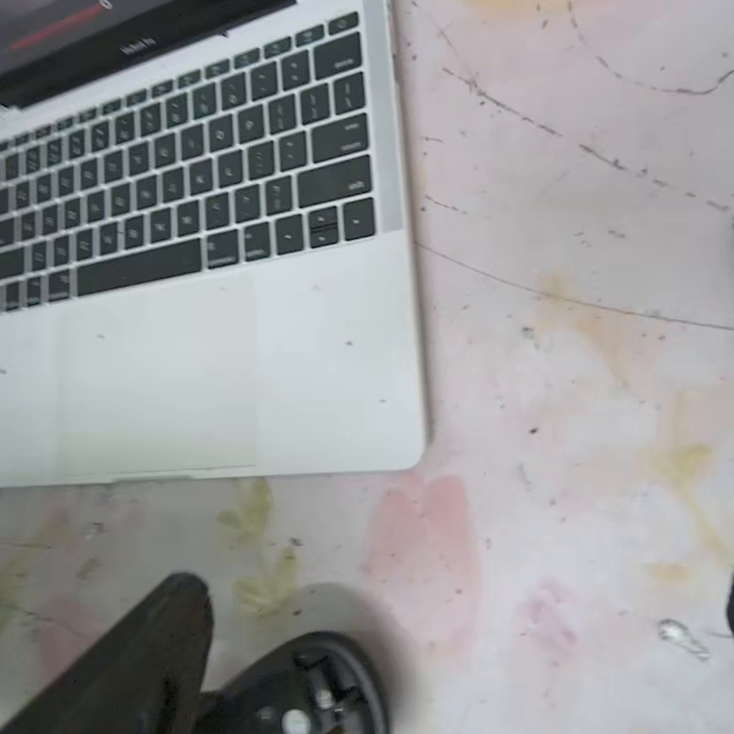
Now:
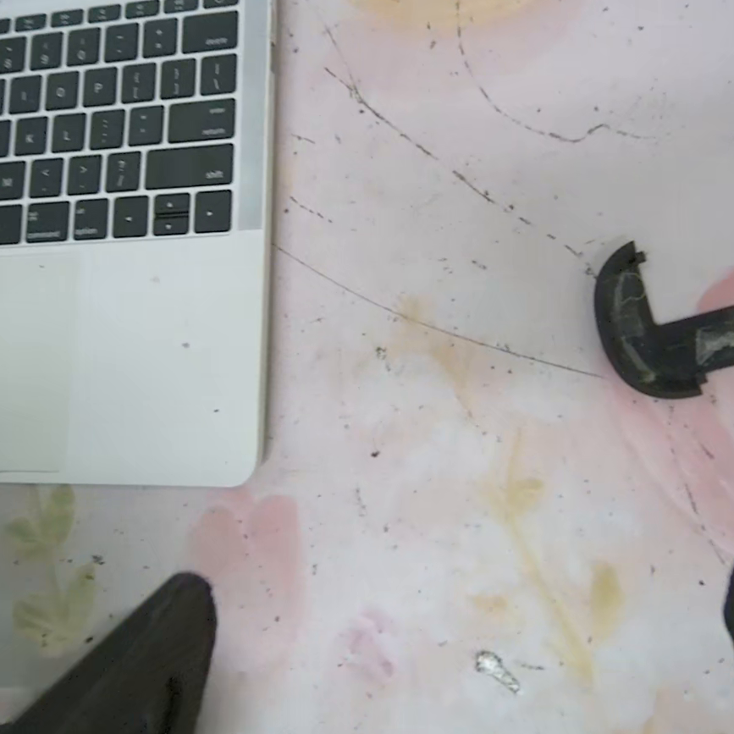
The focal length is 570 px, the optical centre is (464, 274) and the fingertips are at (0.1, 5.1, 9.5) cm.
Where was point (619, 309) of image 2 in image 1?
out of view
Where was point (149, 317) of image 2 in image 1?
[315, 322]
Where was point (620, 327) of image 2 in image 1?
out of view
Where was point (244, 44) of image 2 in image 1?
[368, 61]
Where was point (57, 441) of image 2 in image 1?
[251, 439]
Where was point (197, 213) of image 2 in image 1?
[345, 223]
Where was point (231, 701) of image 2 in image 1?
[424, 668]
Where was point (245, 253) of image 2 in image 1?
[390, 254]
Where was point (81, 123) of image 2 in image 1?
[239, 158]
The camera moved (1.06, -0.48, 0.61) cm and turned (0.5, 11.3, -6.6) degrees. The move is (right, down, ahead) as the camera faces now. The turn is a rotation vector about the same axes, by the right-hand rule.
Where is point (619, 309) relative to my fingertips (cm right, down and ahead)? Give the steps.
In image 1: out of view, so can't triangulate
Depth ≈ 20.9 cm
Right of the camera = (x − centre x) × depth / focal length = (619 − 464) × 20.9 / 570 = 5.7 cm
Down from the camera = (y − centre y) × depth / focal length = (309 − 274) × 20.9 / 570 = 1.3 cm
Offset = (right, down, depth) − fingertips = (5.7, 1.3, 20.9) − (0.1, 5.1, 9.5) = (5.6, -3.8, 11.4) cm
Would closing now pinch that exact spot? no
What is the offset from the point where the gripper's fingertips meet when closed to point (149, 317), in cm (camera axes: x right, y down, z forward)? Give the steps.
In image 1: (315, 322)
Lens distortion: small
Corrected for the turn = (315, 322) rotated by (-0.5, -11.3, 6.6) degrees = (181, 305)
Disparity in x = 181 − 149 = 32 px
Pixels from centre = 181 − 464 = -283 px
Depth = (focal length × move right − pixels from centre × move ahead) / disparity = (570 × 1.06 − (-283) × 0.61) / 32 = (604.2 − (-172.63)) / 32 = 776.83 / 32 = 24.3 cm
Right of the camera ≈ -13.5 cm
Down from the camera ≈ 1.7 cm
Offset = (right, down, depth) − fingertips = (-13.5, 1.7, 24.3) − (0.1, 5.1, 9.5) = (-13.6, -3.4, 14.8) cm
Would closing now pinch that exact spot? no
